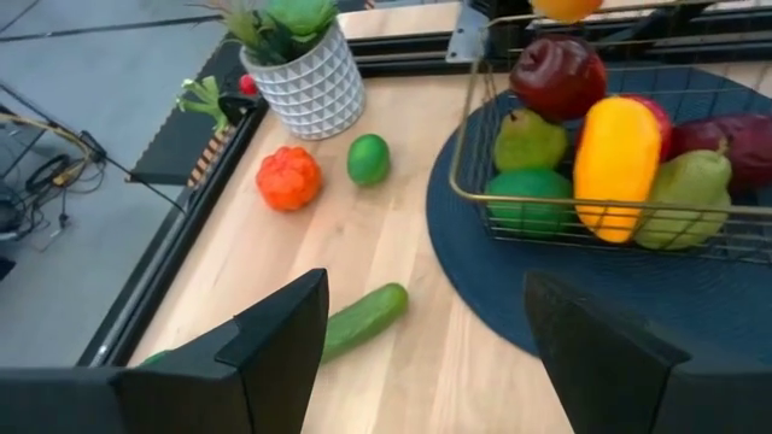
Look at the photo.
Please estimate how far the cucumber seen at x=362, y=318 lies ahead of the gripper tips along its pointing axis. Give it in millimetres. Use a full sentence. The remaining forward travel before the fingers are even with the cucumber seen at x=362, y=318 is 210mm.
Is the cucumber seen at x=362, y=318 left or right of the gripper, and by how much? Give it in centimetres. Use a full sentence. Centering the tool tip on the cucumber seen at x=362, y=318 calls for a sideways translation of 3.5cm to the left.
